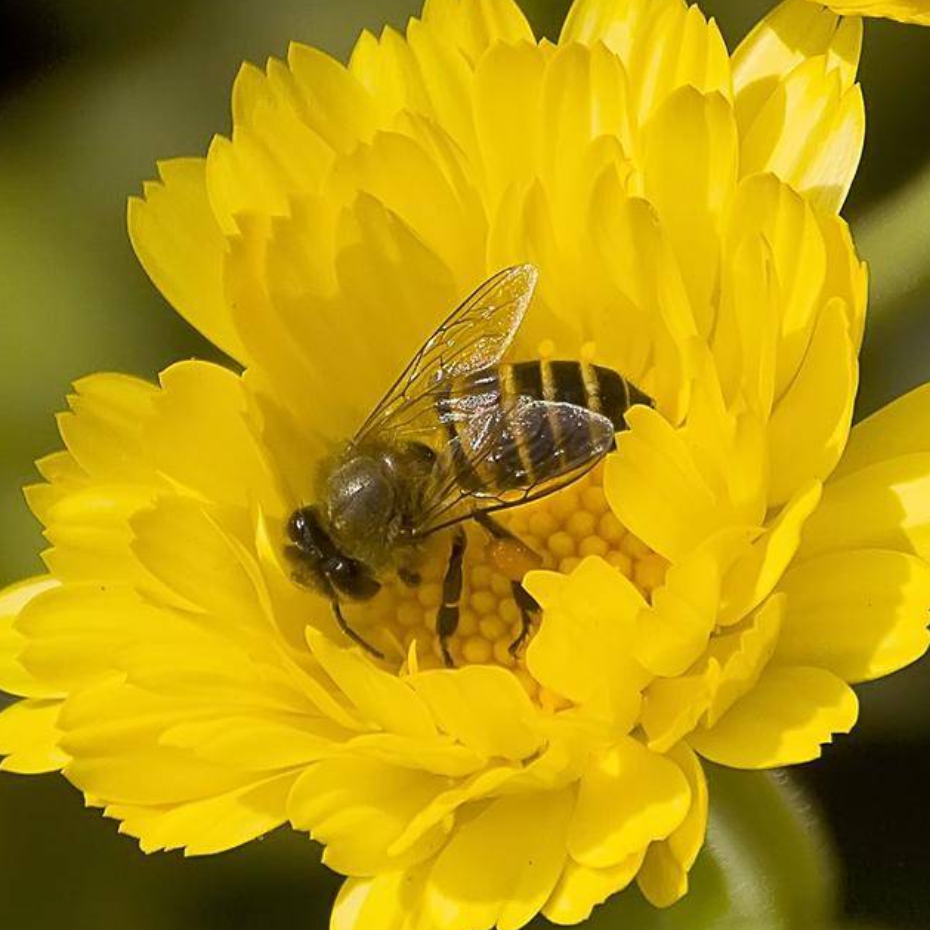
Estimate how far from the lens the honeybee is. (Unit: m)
Close to 0.135 metres.
